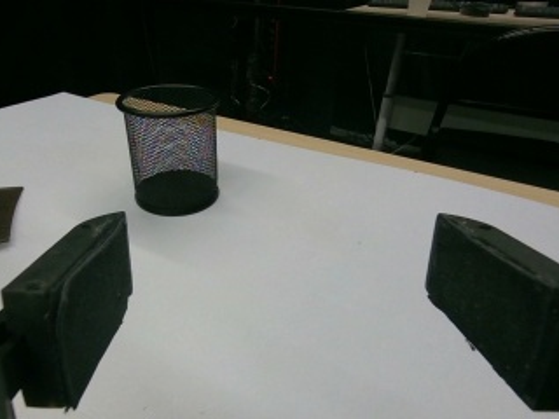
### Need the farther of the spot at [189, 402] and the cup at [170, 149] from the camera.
The cup at [170, 149].

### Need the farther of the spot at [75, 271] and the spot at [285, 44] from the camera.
The spot at [285, 44].

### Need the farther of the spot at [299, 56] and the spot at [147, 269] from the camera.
The spot at [299, 56].

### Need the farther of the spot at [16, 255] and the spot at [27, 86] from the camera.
The spot at [27, 86].

